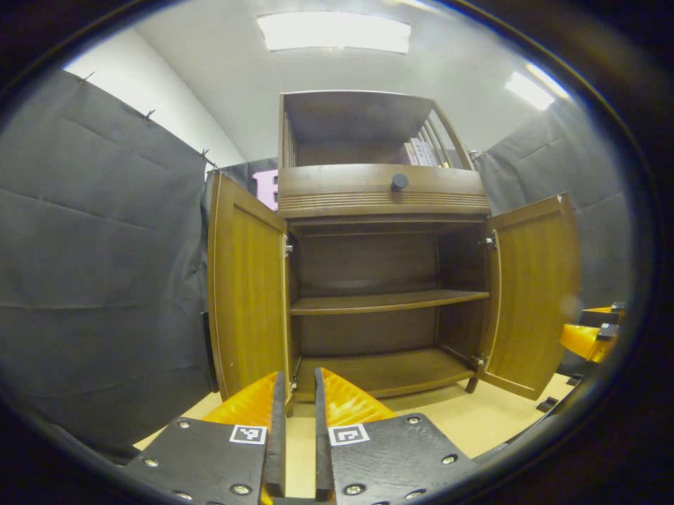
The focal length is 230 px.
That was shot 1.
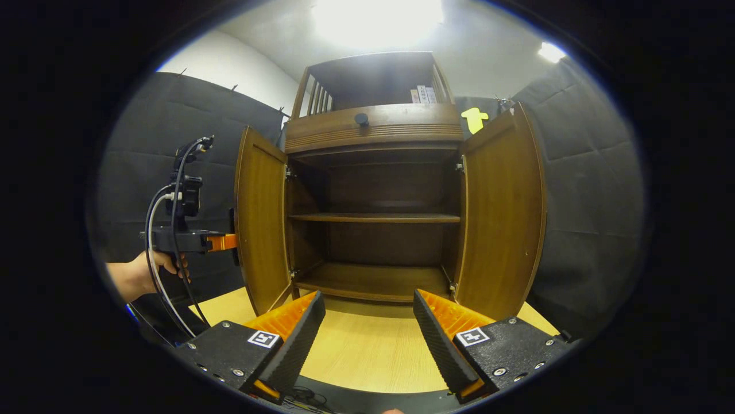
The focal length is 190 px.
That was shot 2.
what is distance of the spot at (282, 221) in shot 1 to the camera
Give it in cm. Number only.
55.1
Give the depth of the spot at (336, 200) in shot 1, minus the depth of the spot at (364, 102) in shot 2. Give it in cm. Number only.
-21.5
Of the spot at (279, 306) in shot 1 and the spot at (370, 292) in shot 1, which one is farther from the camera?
spot at (370, 292) in shot 1
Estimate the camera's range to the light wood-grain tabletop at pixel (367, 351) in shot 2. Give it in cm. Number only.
34.9
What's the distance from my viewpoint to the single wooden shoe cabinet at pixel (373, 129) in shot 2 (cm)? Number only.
45.1
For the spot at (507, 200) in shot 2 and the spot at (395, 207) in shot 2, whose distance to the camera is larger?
spot at (395, 207) in shot 2
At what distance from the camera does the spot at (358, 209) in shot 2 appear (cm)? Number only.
83.7
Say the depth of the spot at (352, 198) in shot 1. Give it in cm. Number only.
58.6
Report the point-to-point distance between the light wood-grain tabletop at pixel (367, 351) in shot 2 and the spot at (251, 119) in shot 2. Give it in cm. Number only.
138.2
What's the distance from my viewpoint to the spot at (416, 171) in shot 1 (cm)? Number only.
61.7
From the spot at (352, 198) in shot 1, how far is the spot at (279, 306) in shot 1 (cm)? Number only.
36.8
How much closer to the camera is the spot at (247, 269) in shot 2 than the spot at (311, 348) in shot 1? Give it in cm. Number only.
55.5
